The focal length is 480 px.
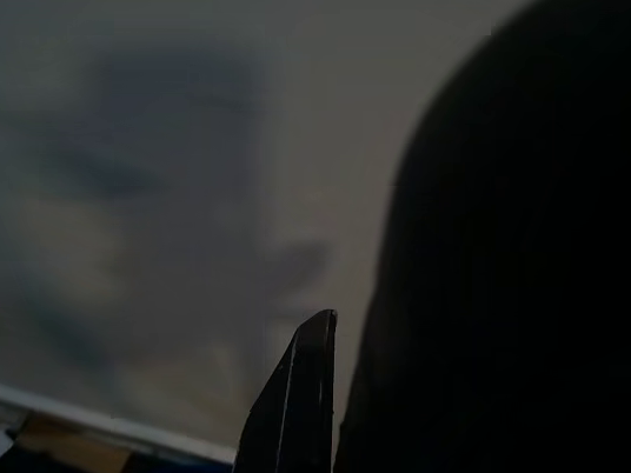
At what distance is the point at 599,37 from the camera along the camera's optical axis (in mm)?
96

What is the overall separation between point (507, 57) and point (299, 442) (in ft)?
0.319

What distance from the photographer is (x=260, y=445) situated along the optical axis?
0.257ft

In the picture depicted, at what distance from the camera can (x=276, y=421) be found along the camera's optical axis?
0.081 metres

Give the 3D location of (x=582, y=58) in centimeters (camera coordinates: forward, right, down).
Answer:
(10.0, 5.8, -3.9)

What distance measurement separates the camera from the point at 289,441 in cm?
7.6

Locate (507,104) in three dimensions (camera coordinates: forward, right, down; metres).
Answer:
(0.112, 0.046, -0.032)

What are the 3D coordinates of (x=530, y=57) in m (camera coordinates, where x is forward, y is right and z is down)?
(0.102, 0.047, -0.040)

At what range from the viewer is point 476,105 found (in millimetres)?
116

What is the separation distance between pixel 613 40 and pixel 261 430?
0.341 ft

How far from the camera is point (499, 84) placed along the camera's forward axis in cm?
11.0

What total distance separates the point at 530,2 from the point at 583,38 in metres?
0.024

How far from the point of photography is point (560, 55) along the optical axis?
0.101 metres

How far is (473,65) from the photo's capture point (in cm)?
12.8

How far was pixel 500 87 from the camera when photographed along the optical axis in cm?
10.9
